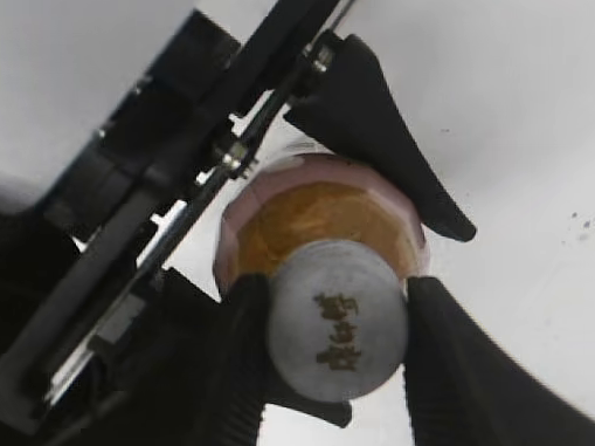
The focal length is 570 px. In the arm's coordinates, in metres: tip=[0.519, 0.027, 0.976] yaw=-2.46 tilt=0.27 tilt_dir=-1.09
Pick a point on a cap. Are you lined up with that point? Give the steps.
Cap: at (337, 318)
Going straight down, the gripper lands at: (339, 321)
Offset right in the image ≈ -0.001 m
Offset up in the image ≈ 0.006 m
Image right, in the arm's axes = (cos(yaw), sin(yaw)) = (cos(-2.46), sin(-2.46)) = (-0.777, -0.630)
Image up, in the arm's axes = (-sin(yaw), cos(yaw)) = (0.630, -0.777)
Move = offset right · image right + offset up · image up = -0.001 · (-0.777, -0.630) + 0.006 · (0.630, -0.777) = (0.005, -0.004) m
Target = tip + move = (0.519, 0.027) + (0.005, -0.004) = (0.524, 0.023) m
Distance to move = √(0.005² + (-0.004)²) = 0.006 m
Lined up (within 0.02 m)? 0.006 < 0.02, so yes
